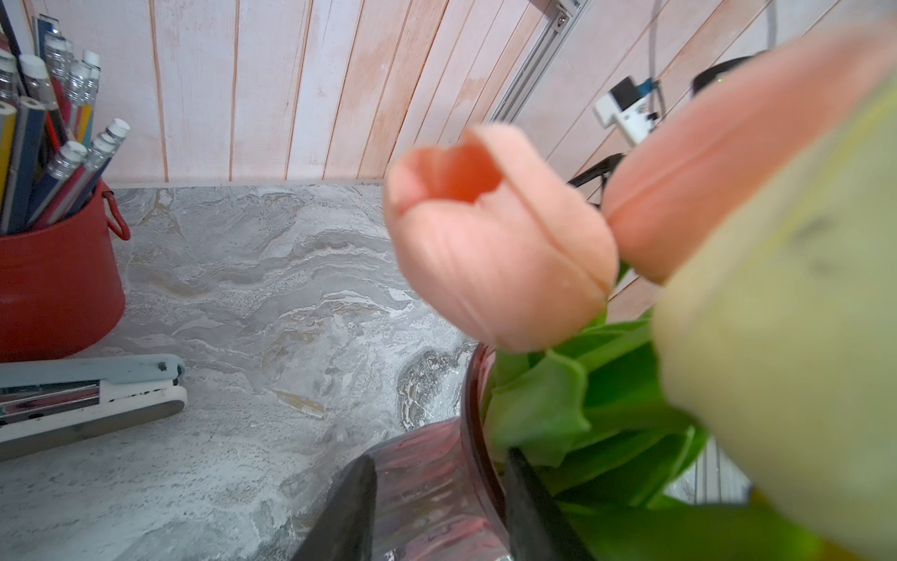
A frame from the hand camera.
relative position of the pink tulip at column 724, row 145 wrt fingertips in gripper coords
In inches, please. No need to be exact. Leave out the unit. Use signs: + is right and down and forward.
+2, -3, +0
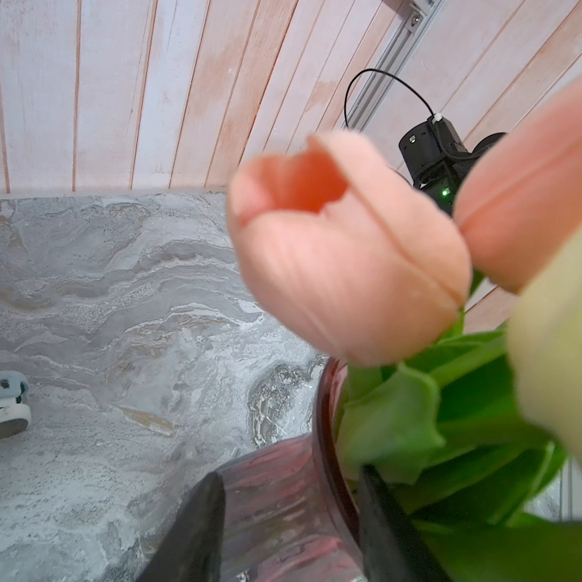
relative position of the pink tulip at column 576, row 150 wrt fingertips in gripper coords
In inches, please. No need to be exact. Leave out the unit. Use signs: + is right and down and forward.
+2, -3, +0
